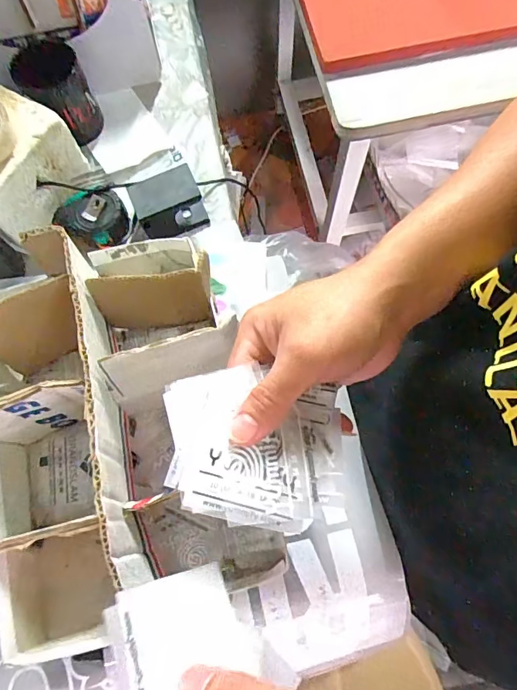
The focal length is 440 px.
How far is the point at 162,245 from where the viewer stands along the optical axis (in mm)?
425

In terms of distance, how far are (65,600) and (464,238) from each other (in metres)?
0.398

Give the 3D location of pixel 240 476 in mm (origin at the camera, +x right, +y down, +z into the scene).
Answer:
(-9, 69, 232)

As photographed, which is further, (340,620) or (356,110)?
(356,110)

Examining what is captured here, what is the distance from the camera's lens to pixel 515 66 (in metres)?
0.499

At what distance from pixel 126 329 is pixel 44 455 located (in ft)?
0.443

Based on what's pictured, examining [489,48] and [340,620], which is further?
[489,48]

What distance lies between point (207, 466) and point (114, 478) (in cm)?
10.6

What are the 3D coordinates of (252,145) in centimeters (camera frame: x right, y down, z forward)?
(-1.9, -66.2, 147.6)

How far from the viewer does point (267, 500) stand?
22.9 cm

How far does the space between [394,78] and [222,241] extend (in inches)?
10.65

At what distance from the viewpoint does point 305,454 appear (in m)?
0.241

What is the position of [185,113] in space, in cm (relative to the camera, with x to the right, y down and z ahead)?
(-10.3, -32.9, 63.0)

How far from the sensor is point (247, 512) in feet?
0.740

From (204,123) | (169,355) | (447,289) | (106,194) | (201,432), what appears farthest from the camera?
(204,123)

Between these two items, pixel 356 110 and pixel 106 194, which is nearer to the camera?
pixel 356 110

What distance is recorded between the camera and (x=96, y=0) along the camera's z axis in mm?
546

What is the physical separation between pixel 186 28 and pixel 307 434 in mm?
687

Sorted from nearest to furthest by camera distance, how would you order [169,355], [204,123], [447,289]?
1. [447,289]
2. [169,355]
3. [204,123]

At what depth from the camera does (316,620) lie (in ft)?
1.263

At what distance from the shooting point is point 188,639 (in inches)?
8.20

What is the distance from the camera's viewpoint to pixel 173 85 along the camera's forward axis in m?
0.638

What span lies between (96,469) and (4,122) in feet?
1.330
